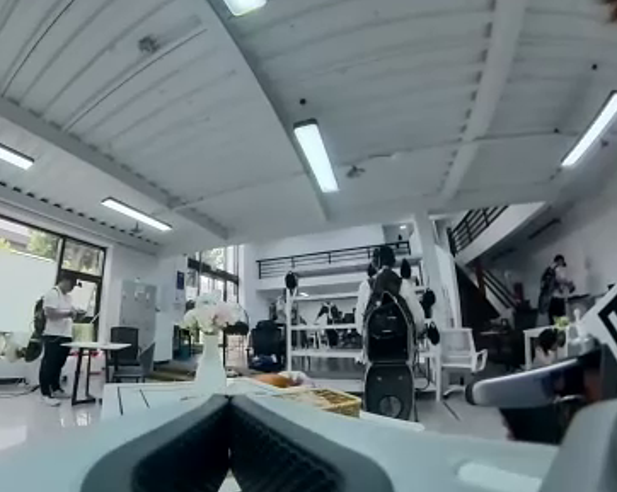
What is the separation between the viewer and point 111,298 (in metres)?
3.684

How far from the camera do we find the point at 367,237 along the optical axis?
5619 millimetres

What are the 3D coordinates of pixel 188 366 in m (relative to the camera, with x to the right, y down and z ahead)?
(-2.239, 2.386, 4.274)

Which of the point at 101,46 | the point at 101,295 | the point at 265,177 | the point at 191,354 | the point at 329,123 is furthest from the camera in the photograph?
the point at 191,354

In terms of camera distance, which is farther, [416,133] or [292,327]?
[292,327]

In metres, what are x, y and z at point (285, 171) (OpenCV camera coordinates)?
(-0.272, -0.974, 3.320)

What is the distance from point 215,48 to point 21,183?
342.3cm

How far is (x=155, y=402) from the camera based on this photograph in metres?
0.549

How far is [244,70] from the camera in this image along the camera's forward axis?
5.338ft

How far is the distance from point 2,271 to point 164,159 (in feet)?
10.519

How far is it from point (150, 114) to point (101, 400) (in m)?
3.461

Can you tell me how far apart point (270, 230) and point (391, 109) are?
9.747 feet

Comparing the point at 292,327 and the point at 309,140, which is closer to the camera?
the point at 309,140

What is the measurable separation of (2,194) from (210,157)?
327.1cm

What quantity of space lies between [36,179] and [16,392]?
3044mm

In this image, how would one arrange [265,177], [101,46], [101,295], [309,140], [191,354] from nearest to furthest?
[101,46] < [309,140] < [265,177] < [101,295] < [191,354]

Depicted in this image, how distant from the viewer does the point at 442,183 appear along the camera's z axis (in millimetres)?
3999

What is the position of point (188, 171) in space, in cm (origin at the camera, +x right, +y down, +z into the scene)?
(-146.4, -98.8, 295.5)

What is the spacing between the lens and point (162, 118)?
2.087 meters

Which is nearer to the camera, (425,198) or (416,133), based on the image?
(416,133)

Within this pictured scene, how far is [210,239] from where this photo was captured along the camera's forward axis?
4793mm

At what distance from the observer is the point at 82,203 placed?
3105 millimetres

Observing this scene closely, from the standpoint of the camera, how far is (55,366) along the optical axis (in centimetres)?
187.7
